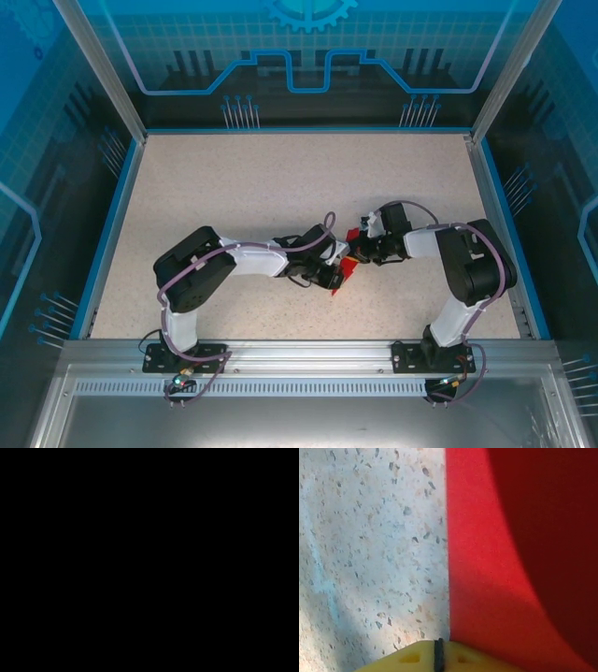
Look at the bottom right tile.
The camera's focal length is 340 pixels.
- distance from fingertips to the paper @ (546, 540): 0.050 metres
